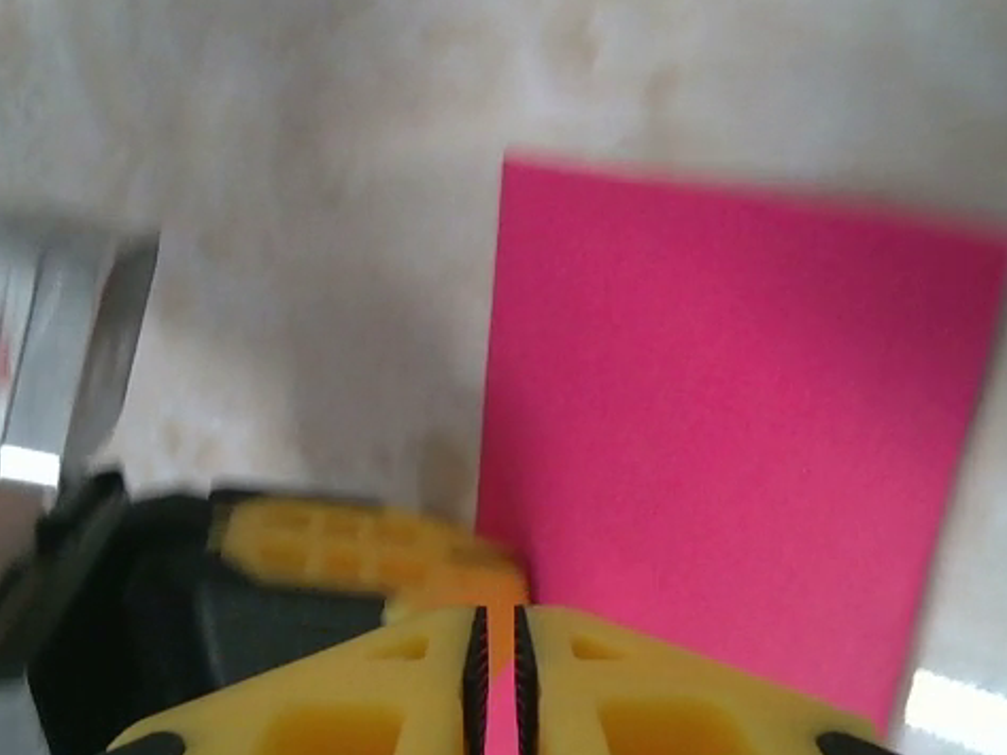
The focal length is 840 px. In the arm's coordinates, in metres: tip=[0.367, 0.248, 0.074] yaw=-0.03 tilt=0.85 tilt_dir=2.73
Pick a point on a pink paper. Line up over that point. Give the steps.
Pink paper: at (736, 373)
Spot straight below the gripper: (784, 498)
Error right in the picture ≈ -0.010 m
Error up in the picture ≈ 0.020 m
Picture right, in the arm's axes = (cos(yaw), sin(yaw)) = (cos(-0.03), sin(-0.03)) = (1.000, -0.030)
Picture up, in the arm's axes = (-sin(yaw), cos(yaw)) = (0.030, 1.000)
Move = error right × picture right + error up × picture up = -0.010 × (1.000, -0.030) + 0.020 × (0.030, 1.000) = (-0.009, 0.020) m
Goal = tip + move = (0.367, 0.248) + (-0.009, 0.020) = (0.358, 0.268) m
Distance to move = √((-0.009)² + 0.020²) = 0.022 m
Lined up to begin with (within 0.02 m)? 0.022 ≥ 0.02, so no
